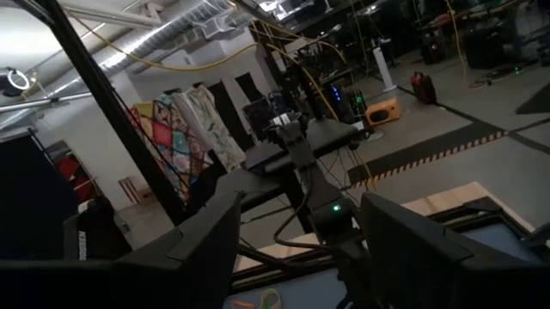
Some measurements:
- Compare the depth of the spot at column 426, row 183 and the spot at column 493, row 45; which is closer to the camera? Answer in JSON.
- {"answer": "spot at column 426, row 183"}
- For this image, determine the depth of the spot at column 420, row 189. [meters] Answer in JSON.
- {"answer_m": 2.32}
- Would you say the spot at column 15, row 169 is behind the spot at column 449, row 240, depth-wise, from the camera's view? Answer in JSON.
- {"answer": true}
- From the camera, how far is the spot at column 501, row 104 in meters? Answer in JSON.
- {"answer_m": 3.06}
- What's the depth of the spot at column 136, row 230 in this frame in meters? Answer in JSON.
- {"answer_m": 4.25}
